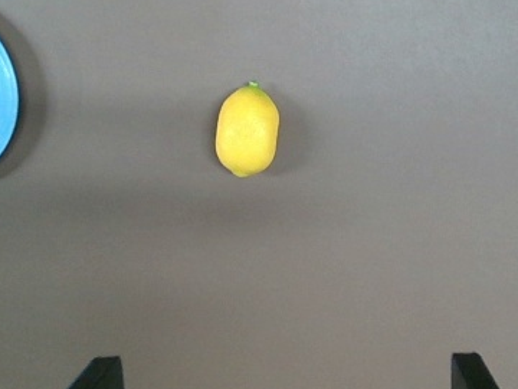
[request] How far is the lemon at (251, 120) laterally from where the fingertips are?
[reply] Left: 2 inches
[request] How far up or down in the gripper frame must the TCP shift to be aligned with the lemon at (251, 120)?
[reply] Up: 2 inches
[request] How far in the gripper's pointing direction does the lemon at (251, 120) lie beyond the fingertips?
[reply] 14 inches
